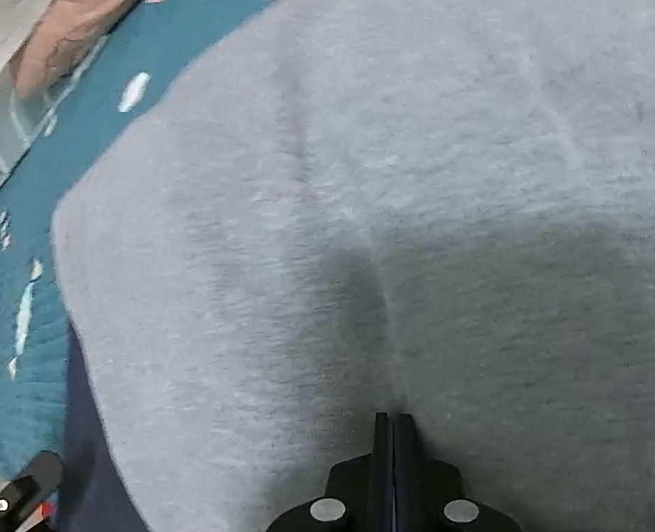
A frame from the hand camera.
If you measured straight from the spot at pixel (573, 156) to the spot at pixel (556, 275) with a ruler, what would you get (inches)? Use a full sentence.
The straight-line distance between the spot at pixel (573, 156) and the spot at pixel (556, 275) is 1.4 in.

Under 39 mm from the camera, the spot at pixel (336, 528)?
No.

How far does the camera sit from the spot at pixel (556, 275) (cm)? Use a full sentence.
The z-distance from the camera to the spot at pixel (556, 275) is 9.9 cm.

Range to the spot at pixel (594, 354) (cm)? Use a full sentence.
Looking through the camera, the spot at pixel (594, 354) is about 8.8 cm away.

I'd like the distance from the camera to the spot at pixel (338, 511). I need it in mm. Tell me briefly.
The spot at pixel (338, 511) sits 73 mm from the camera.

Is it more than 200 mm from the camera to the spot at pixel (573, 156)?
No.

